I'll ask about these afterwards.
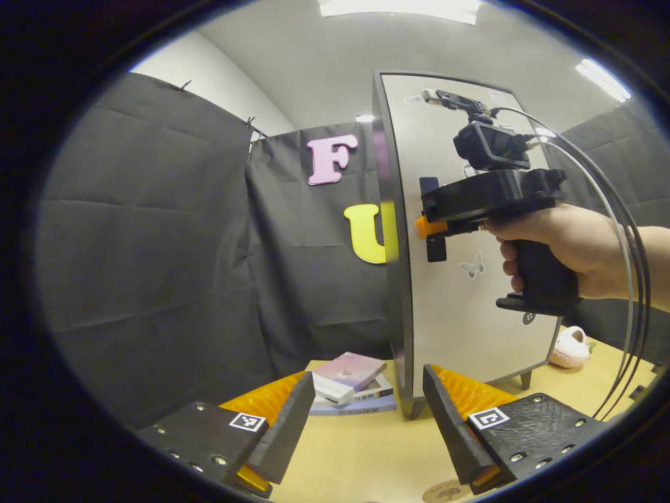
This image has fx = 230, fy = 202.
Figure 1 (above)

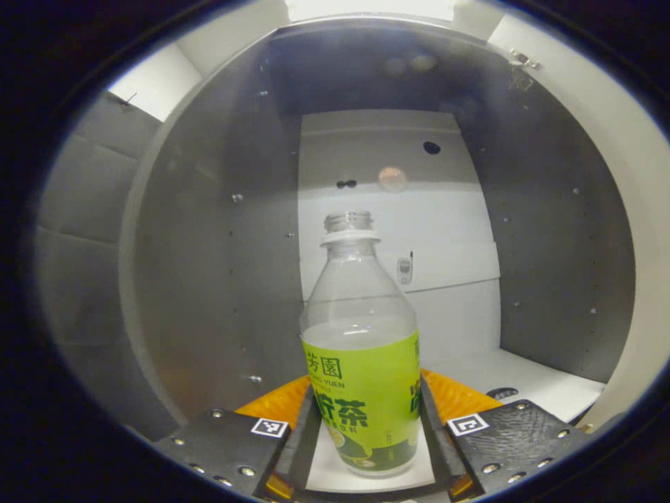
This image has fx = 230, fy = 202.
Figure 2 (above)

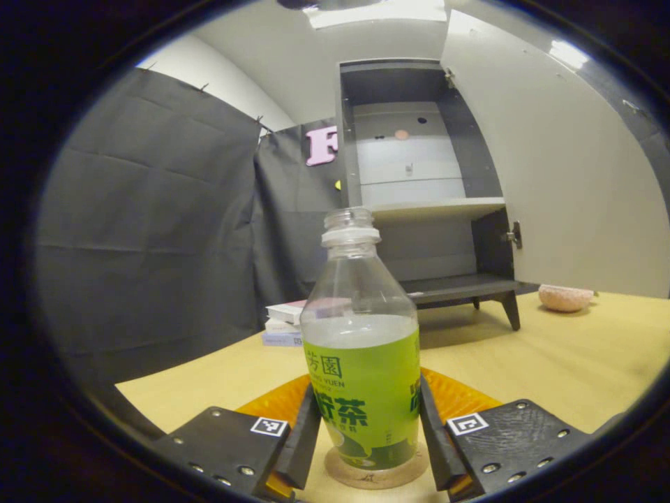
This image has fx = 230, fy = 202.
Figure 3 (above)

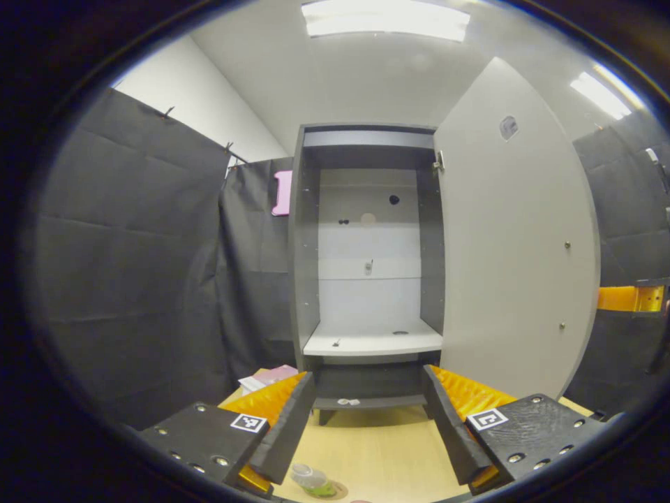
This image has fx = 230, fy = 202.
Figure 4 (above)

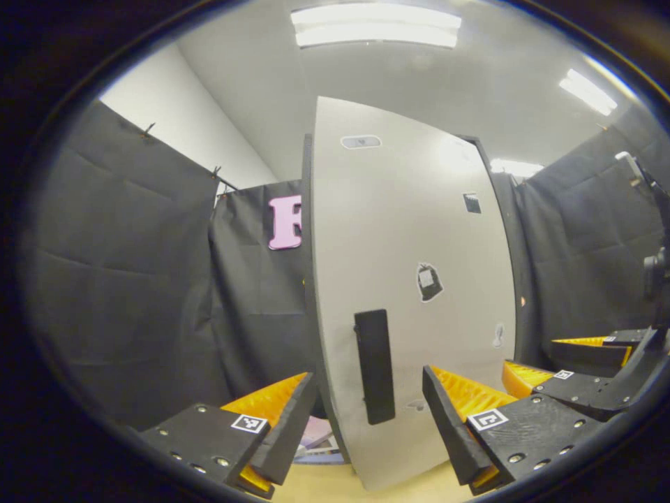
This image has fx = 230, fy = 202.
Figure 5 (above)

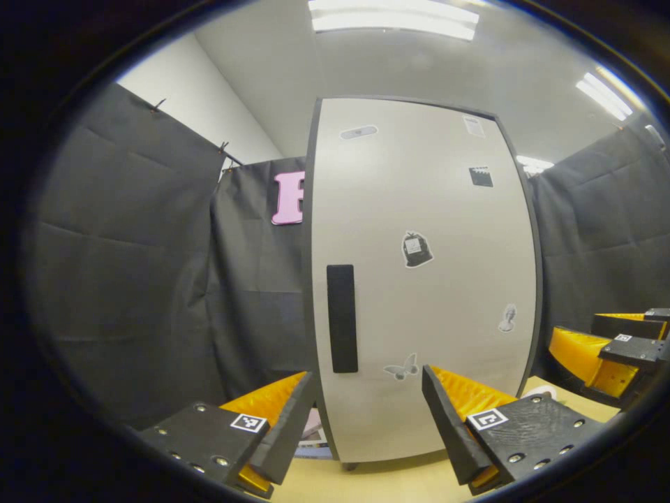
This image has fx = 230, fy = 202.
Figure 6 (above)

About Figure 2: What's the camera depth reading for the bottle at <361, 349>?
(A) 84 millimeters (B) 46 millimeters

A

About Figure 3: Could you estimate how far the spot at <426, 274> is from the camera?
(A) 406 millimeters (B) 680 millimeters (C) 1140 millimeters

B

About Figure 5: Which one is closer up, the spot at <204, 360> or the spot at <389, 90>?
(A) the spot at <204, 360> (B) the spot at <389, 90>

A

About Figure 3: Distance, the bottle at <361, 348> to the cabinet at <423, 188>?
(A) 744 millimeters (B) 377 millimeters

A

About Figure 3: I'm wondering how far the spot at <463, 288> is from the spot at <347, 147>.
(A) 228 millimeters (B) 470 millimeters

B

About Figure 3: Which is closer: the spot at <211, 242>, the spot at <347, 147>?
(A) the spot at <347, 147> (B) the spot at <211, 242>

A

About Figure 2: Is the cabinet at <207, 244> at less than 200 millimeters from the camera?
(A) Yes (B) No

A

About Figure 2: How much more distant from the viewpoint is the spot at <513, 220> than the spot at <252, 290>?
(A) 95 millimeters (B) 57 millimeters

A

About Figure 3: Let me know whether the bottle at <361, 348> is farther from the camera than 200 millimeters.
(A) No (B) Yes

A

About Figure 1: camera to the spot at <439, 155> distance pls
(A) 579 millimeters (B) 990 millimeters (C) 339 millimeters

C

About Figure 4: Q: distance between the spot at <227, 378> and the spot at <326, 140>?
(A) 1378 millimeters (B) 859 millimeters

A

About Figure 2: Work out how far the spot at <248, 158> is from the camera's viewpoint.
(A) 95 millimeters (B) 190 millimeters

B

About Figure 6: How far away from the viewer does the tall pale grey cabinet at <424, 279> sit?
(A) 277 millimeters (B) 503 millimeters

A

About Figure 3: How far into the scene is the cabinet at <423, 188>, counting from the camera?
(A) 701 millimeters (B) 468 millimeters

A

